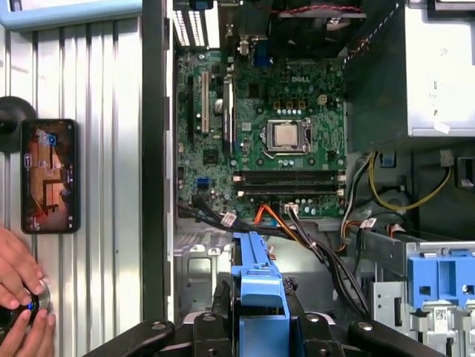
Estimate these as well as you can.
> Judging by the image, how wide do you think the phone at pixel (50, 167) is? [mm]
80 millimeters
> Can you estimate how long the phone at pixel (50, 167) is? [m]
0.163 meters
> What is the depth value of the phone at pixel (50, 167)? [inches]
16.5 inches
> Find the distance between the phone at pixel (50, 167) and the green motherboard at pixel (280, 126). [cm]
33.8 centimeters
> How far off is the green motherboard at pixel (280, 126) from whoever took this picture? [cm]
42.3 centimeters
